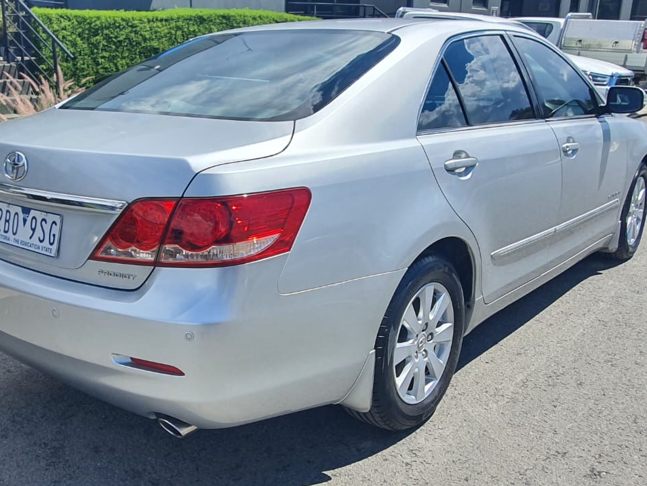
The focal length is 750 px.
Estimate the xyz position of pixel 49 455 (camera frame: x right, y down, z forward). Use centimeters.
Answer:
(-112, 86, 299)

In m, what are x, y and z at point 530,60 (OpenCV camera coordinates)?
(1.14, -1.01, 4.23)

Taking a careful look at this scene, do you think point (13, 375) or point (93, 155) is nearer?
point (93, 155)

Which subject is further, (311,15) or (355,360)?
(311,15)

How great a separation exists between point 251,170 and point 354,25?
1.58m

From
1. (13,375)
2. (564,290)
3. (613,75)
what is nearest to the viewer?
(13,375)

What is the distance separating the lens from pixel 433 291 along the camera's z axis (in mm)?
3191

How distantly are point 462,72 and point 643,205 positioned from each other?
3089mm

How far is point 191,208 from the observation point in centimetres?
232

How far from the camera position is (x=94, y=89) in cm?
372

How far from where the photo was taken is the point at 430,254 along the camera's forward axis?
3.15 m

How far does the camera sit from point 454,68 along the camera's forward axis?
138 inches

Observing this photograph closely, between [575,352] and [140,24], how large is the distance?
422 inches

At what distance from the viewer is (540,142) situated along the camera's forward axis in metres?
3.93

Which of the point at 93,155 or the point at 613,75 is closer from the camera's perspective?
the point at 93,155

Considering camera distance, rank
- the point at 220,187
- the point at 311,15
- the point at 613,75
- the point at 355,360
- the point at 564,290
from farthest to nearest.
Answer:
the point at 311,15 > the point at 613,75 > the point at 564,290 > the point at 355,360 > the point at 220,187

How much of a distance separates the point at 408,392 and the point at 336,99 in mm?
1249

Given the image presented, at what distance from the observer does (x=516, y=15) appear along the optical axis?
33744 millimetres

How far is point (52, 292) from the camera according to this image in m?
2.55

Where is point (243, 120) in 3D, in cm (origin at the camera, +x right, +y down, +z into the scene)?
(-30, -45, 279)

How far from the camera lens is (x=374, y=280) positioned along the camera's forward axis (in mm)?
2746

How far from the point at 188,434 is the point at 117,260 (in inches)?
42.3

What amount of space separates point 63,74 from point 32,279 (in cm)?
901
